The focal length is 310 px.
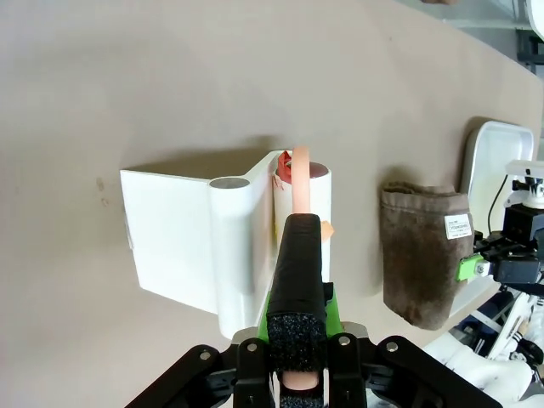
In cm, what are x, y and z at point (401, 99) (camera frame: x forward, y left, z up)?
(29.5, -13.8, 11.5)

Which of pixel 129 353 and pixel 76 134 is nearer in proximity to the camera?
pixel 76 134

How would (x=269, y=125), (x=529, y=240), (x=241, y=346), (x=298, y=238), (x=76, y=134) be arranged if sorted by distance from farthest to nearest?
(x=529, y=240)
(x=269, y=125)
(x=76, y=134)
(x=298, y=238)
(x=241, y=346)

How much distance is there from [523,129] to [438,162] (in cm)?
25.8

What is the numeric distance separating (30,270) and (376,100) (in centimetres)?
34.7

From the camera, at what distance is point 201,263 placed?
0.196 m

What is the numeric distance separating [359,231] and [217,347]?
19.8 cm

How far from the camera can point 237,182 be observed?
166 mm

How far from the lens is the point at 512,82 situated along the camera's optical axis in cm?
40.3

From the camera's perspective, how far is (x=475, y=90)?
1.158 ft

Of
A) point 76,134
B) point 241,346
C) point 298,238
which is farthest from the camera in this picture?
point 76,134

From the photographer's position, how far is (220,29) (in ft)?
0.653

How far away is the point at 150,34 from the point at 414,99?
273 mm

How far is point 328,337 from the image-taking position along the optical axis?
4.21 inches

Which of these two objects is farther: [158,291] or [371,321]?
[371,321]

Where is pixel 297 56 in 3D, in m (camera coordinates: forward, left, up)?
(0.232, -0.021, 0.124)

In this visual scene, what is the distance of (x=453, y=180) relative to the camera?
38.6 cm

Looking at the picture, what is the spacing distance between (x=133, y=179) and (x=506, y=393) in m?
0.906

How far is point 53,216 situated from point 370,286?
1.161 ft

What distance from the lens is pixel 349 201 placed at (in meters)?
0.308

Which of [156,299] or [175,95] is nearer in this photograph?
[175,95]

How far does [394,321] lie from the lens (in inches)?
17.30

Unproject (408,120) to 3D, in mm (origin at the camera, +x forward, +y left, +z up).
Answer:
(309, -151, 97)
